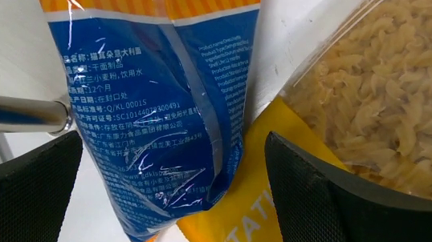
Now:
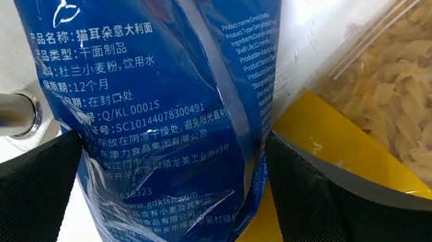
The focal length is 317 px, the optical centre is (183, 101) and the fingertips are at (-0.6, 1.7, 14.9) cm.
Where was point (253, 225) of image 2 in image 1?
[228, 200]
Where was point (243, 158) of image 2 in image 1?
[211, 144]
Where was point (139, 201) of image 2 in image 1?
[135, 173]
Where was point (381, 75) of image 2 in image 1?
[325, 82]
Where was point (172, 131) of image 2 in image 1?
[156, 121]
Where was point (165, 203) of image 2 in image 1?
[154, 175]
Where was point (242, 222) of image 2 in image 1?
[217, 195]
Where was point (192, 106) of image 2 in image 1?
[171, 104]
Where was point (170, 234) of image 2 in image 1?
[160, 200]
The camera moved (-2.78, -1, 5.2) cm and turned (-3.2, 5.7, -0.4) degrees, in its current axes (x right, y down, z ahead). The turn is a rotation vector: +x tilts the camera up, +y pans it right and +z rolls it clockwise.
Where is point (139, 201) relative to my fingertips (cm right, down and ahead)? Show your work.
In image 1: (135, 173)
Lens distortion: small
Corrected for the turn = (135, 173) rotated by (3.2, -5.7, 0.4) degrees = (102, 155)
Disparity in y = 155 − 201 = -46 px
Pixels from centre = 155 − 101 = 54 px
Depth = (focal length × move down − pixels from centre × move ahead) / disparity = (317 × (-1) − 54 × 5.2) / (-46) = (-317 − 280.8) / (-46) = -597.8 / (-46) = 13.0 cm
Right of the camera = (x − centre x) × depth / focal length = (139 − 183) × 13.0 / 317 = -1.8 cm
Down from the camera = (y − centre y) × depth / focal length = (201 − 101) × 13.0 / 317 = 4.1 cm
From the fingertips = (right, down, depth) − fingertips = (-1.8, 4.1, 13.0) − (-0.6, 1.7, 14.9) = (-1.2, 2.4, -1.9) cm
Between the fingers? maybe
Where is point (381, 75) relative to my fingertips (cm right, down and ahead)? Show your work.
In image 1: (325, 82)
Lens distortion: small
Corrected for the turn = (325, 82) rotated by (3.2, -5.7, 0.4) degrees = (289, 66)
Disparity in x = 289 − 381 = -92 px
Pixels from centre = 289 − 183 = 106 px
Depth = (focal length × move right − pixels from centre × move ahead) / disparity = (317 × (-2.78) − 106 × 5.2) / (-92) = (-881.26 − 551.2) / (-92) = -1432.46 / (-92) = 15.6 cm
Right of the camera = (x − centre x) × depth / focal length = (381 − 183) × 15.6 / 317 = 9.7 cm
Down from the camera = (y − centre y) × depth / focal length = (75 − 101) × 15.6 / 317 = -1.3 cm
From the fingertips = (right, down, depth) − fingertips = (9.7, -1.3, 15.6) − (-0.6, 1.7, 14.9) = (10.3, -3.0, 0.7) cm
Between the fingers? no
